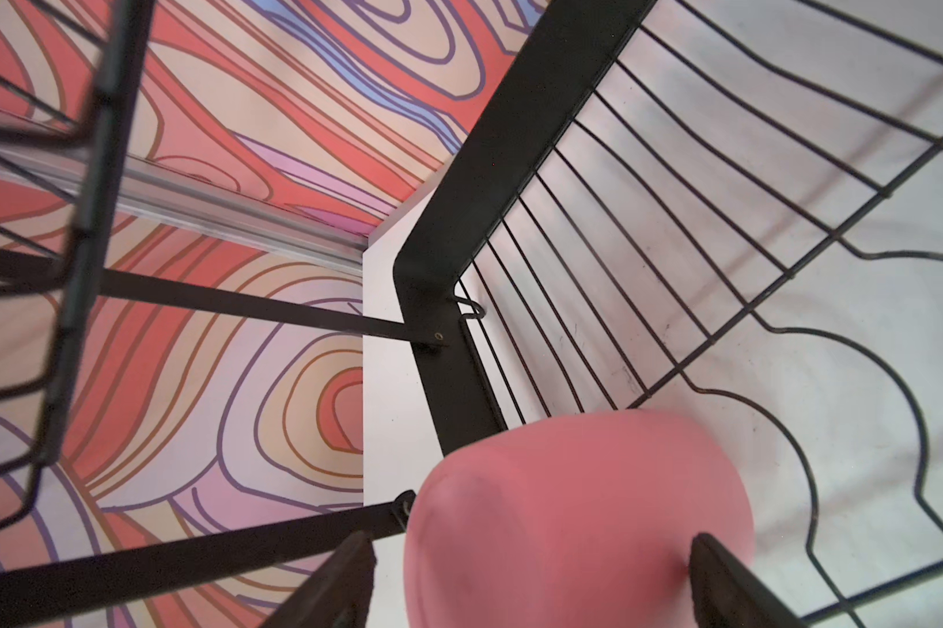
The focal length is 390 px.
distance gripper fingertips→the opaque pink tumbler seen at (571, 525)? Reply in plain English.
From the fingertips, the distance to the opaque pink tumbler seen at (571, 525) comes to 18 mm.

